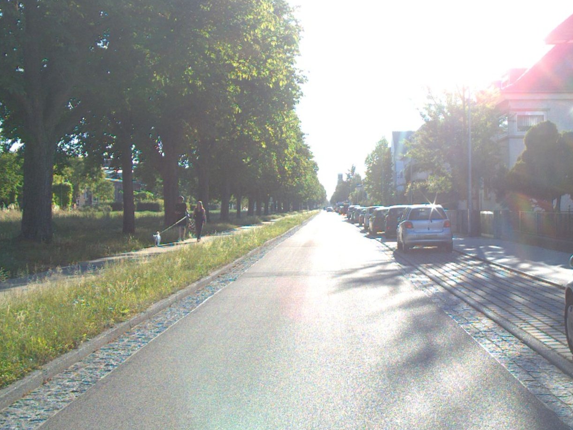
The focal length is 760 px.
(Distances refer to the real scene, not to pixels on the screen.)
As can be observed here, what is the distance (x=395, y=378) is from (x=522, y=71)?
135 feet

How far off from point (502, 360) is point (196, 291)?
8295 mm

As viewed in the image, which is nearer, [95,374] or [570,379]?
[570,379]

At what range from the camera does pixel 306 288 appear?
14.1m

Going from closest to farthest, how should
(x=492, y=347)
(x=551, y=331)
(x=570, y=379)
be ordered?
1. (x=570, y=379)
2. (x=492, y=347)
3. (x=551, y=331)

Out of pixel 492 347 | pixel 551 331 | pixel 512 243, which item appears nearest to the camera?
pixel 492 347

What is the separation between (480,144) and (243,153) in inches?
941

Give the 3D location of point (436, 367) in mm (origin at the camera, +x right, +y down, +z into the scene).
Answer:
(1403, 1365, 7065)

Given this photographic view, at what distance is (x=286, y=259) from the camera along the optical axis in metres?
22.8

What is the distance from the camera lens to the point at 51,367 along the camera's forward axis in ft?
23.4

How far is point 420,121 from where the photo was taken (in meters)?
42.5

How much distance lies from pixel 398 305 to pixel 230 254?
449 inches

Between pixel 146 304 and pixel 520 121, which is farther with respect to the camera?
pixel 520 121

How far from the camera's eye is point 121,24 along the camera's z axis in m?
25.0

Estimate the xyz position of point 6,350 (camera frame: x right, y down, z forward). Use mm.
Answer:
(-2520, 1160, 7103)

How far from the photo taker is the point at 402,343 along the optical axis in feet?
27.4

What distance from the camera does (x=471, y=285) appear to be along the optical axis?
1439 cm

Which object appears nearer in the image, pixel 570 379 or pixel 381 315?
pixel 570 379

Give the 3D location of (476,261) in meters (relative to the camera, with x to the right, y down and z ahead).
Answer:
(5.16, 1.22, 20.32)

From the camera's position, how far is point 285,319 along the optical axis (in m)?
10.1

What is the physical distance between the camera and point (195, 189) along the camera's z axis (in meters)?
63.5

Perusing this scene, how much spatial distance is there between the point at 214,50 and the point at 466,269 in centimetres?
1468

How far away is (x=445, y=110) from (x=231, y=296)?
31.0m
